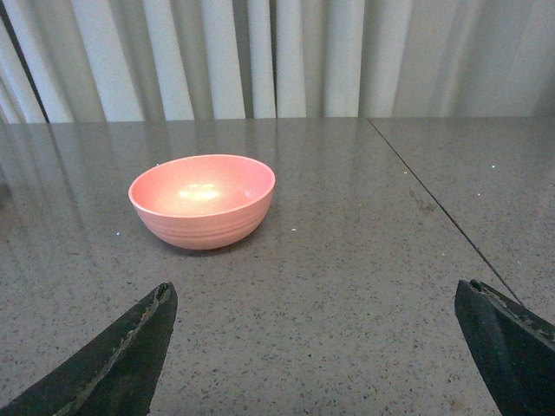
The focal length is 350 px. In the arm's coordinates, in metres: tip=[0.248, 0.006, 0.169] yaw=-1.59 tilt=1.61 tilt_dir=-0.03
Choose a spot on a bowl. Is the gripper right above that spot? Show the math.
Bowl: at (203, 200)
Going straight down, the gripper lands: below the picture
Gap right in the picture ≈ -0.093 m
Gap up in the picture ≈ 0.265 m
Picture right, in the arm's axes = (cos(yaw), sin(yaw)) = (cos(-1.59), sin(-1.59)) = (-0.019, -1.000)
Picture up, in the arm's axes = (-sin(yaw), cos(yaw)) = (1.000, -0.019)
Move = gap right · picture right + gap up · picture up = -0.093 · (-0.019, -1.000) + 0.265 · (1.000, -0.019) = (0.267, 0.088) m
Goal = tip + move = (0.248, 0.006) + (0.267, 0.088) = (0.515, 0.094) m
Length of the move = √(0.267² + 0.088²) = 0.281 m
Lined up (within 0.02 m)? 0.281 ≥ 0.02, so no
